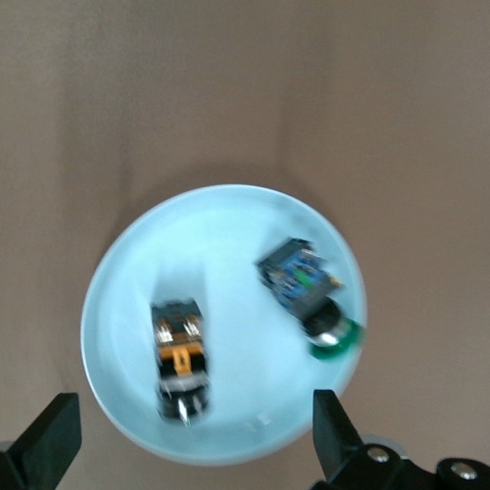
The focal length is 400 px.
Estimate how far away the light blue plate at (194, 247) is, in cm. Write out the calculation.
Actual span ≈ 18.6 cm
Edge pixels: (124, 433), (319, 215)
Span in pixels = √((319 − 124)² + (433 − 215)²) = 292 px
Depth = focal length × actual span / span in pixels = 400 × 18.6 / 292 = 25.5 cm
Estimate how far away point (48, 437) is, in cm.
12.3
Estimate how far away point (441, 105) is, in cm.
28.1
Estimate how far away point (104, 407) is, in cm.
24.1
